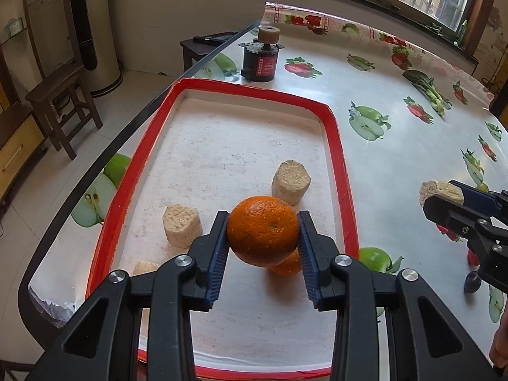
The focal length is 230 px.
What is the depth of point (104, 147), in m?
1.168
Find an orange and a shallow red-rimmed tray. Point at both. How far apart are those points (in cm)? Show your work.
Orange: at (262, 227), depth: about 9.8 cm
Shallow red-rimmed tray: at (227, 352), depth: about 12.4 cm
Offset in the image plane: about 11.9 cm
Depth offset = 12.4 - 9.8 = 2.6 cm
Straight-line distance = sqrt(offset in the image plane^2 + depth offset^2) = sqrt(11.9^2 + 2.6^2) = 12.2 cm
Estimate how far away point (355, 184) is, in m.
0.251
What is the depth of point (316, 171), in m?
0.253
